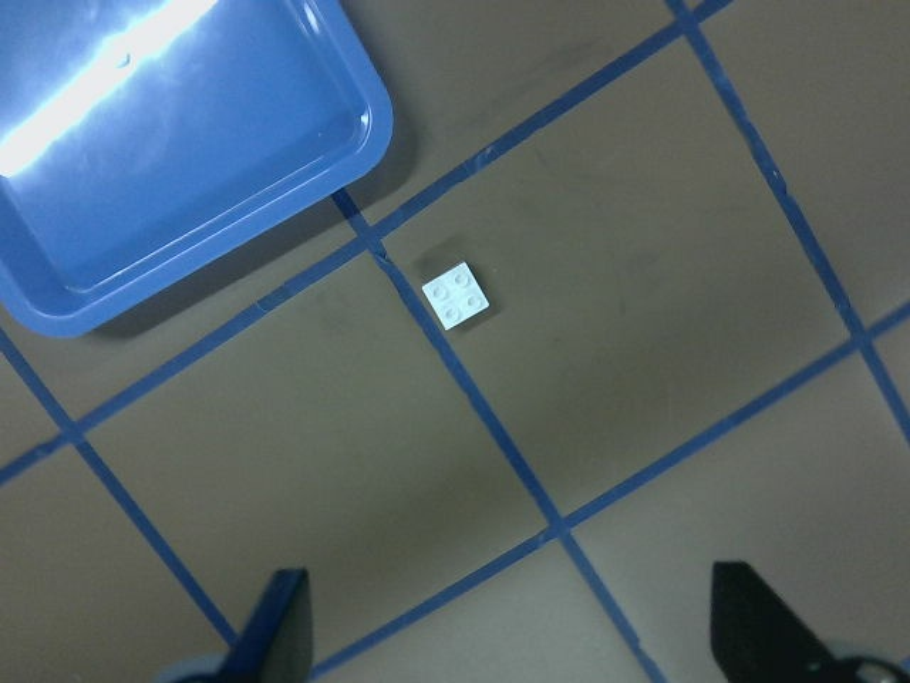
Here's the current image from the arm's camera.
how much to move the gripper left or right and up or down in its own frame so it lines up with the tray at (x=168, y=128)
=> left: 0.193 m, up: 0.162 m
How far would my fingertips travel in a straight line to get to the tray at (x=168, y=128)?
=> 0.370 m
